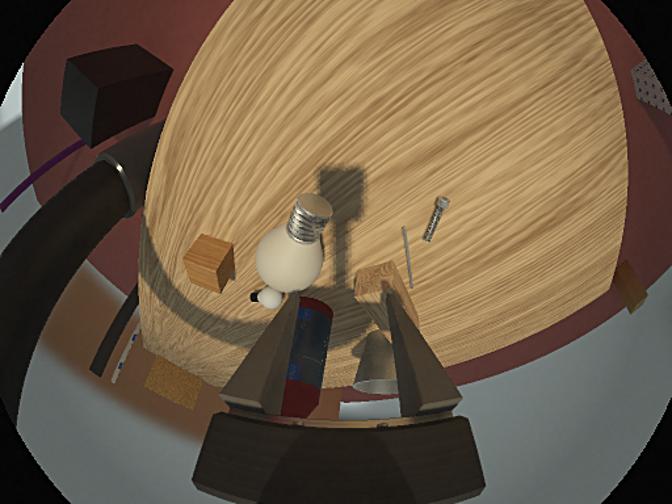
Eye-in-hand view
What translation, sideways and vertical only, points the jaws at the cup at pixel (377, 366) (millimetres)? No need to be exact. Answer in a sentence.
The move is 44 millimeters to the right and 131 millimeters down.
Please say distance from gripper finger tip until the bulb at pixel (294, 246). I need it in millimetres. No need to be exact. Tell me briefly.
About 53 millimeters straight-line.
Lateral offset direction of the bolt at pixel (436, 217) relative to the TCP: left or right? Tell me briefly.
Right, I think.
How much should the hand move up or down, in its own frame, to line up with the driver bit at pixel (407, 255) (millimetres)? No need to be exact. Tell me briefly.
It's 14 millimeters up.
The gripper needs to line up with the block at pixel (376, 292); what side-to-side move does that take (millimetres)? No need to be exact. Tell me briefly.
Something like 29 millimeters to the right.
